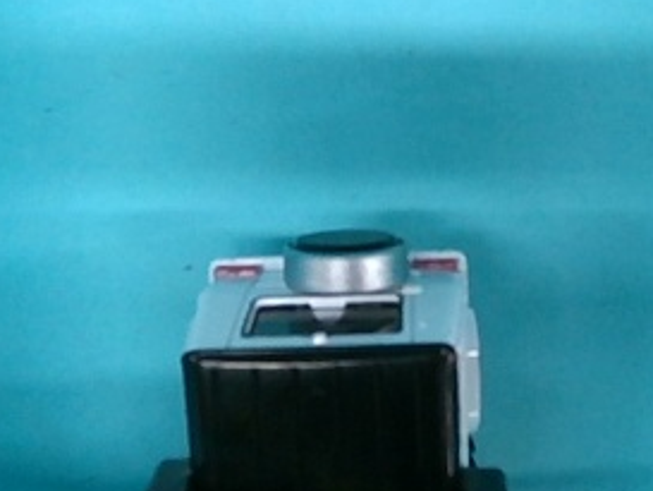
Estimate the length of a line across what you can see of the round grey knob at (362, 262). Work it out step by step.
True size ≈ 2.1 cm
Edges: (285, 262), (405, 262)
Size in pixels = 405 − 285 = 120 px
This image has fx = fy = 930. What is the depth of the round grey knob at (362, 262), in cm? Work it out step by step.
Depth = focal length × true size ÷ size in pixels = 930 × 2.1 ÷ 120 = 16.3 cm
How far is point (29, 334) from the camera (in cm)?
20.8
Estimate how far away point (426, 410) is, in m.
0.14
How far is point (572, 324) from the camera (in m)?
0.23
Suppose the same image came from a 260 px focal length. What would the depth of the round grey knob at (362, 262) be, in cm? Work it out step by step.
Depth = focal length × true size ÷ size in pixels = 260 × 2.1 ÷ 120 = 4.5 cm
